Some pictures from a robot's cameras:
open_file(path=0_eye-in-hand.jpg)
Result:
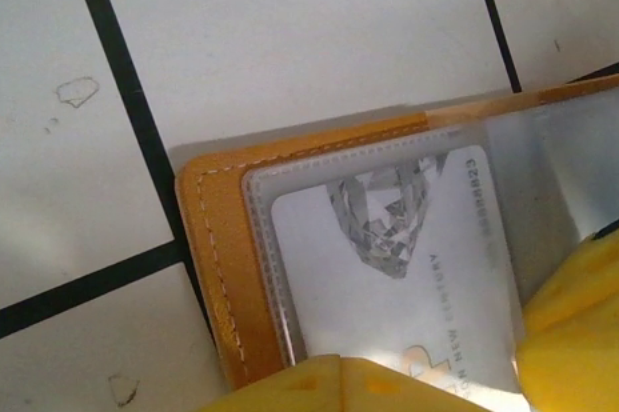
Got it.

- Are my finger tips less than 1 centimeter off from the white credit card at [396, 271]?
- No
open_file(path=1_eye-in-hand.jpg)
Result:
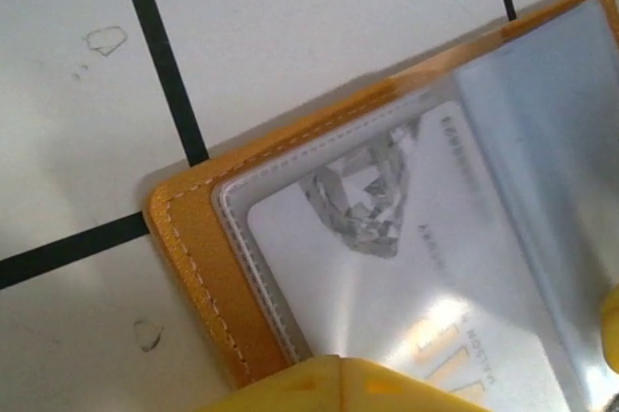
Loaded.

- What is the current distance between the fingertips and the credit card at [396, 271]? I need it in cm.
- 2.4 centimeters
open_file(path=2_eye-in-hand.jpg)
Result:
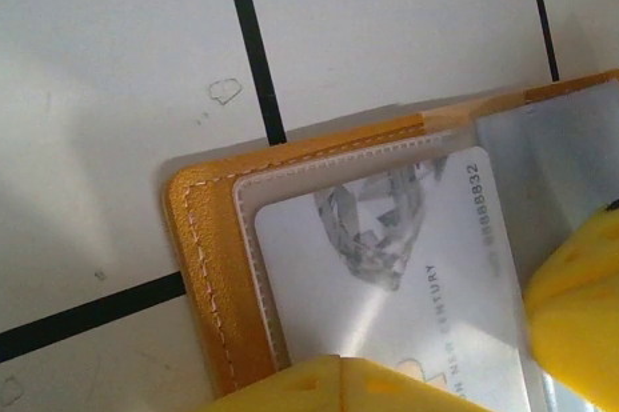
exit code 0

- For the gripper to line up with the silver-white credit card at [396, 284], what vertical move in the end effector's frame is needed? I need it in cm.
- Up 1.1 centimeters
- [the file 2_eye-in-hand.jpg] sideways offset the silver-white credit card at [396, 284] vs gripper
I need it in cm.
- Right 1.2 centimeters
